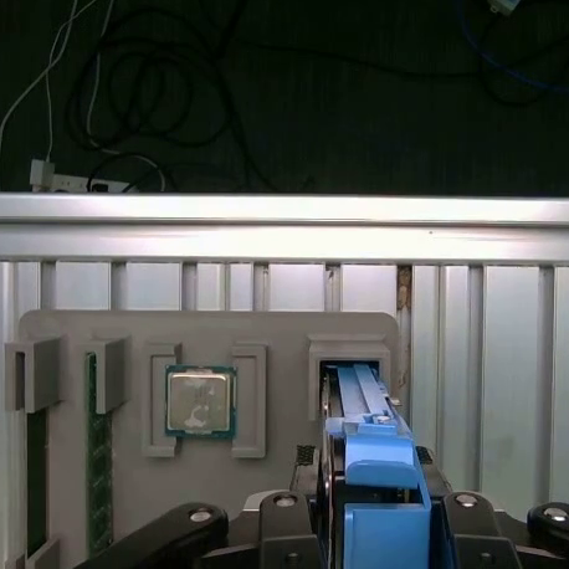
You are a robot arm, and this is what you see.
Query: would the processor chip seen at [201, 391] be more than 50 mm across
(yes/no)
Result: No.
